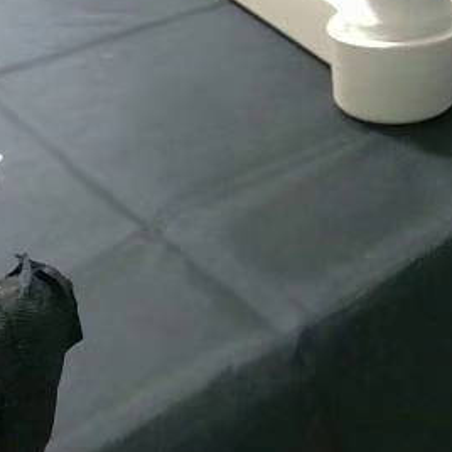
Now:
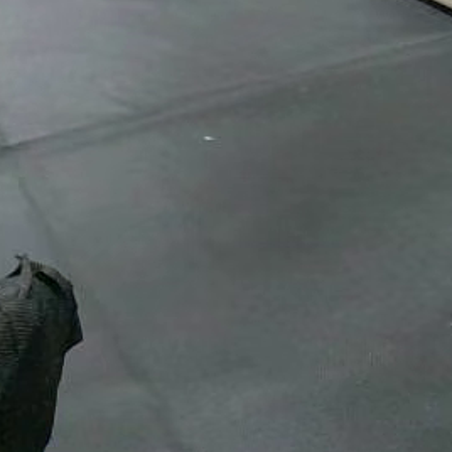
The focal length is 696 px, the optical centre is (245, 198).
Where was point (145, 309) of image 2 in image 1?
[64, 132]
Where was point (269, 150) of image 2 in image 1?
[149, 57]
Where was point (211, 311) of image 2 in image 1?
[103, 128]
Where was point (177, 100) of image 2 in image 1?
[91, 41]
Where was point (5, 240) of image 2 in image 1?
out of view
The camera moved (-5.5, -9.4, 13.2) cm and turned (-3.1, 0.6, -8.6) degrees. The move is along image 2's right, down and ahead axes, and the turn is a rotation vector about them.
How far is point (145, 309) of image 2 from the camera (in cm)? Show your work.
Same point in image 1: (64, 132)
Lens distortion: small
Corrected for the turn = (64, 132) rotated by (3.1, -0.6, 8.6) degrees = (70, 66)
Disparity in y = 66 - 309 = -243 px
Pixels from centre = 66 - 198 = -132 px
Depth = (focal length * move down - pixels from centre * move ahead) / disparity = (696 * (-9.4) - (-132) * 13.2) / (-243) = (-6542.4 - (-1742.4)) / (-243) = -4800 / (-243) = 19.8 cm
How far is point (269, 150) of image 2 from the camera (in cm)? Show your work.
Same point in image 1: (149, 57)
Lens distortion: small
Corrected for the turn = (149, 57) rotated by (3.1, -0.6, 8.6) degrees = (166, 4)
Disparity in y = 4 - 150 = -146 px
Pixels from centre = 4 - 198 = -194 px
Depth = (focal length * move down - pixels from centre * move ahead) / disparity = (696 * (-9.4) - (-194) * 13.2) / (-146) = (-6542.4 - (-2560.8)) / (-146) = -3981.6 / (-146) = 27.3 cm
